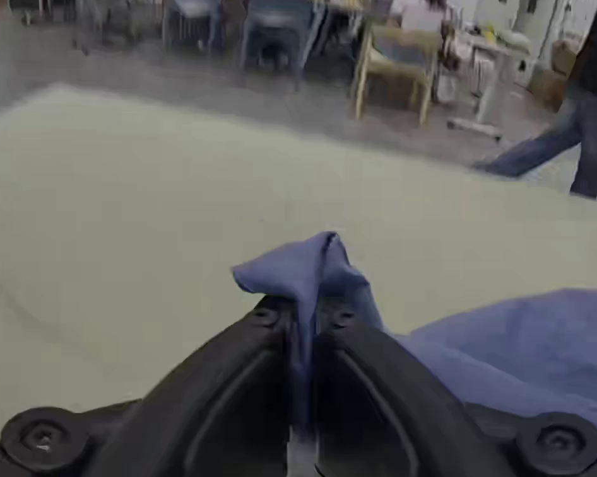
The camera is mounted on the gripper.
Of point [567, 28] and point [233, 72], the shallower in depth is point [233, 72].
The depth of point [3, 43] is 8 ft.
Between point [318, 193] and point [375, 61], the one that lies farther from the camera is point [375, 61].
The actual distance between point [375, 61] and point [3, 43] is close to 13 ft.
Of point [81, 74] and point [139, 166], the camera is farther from point [81, 74].
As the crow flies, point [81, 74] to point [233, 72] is 4 ft.
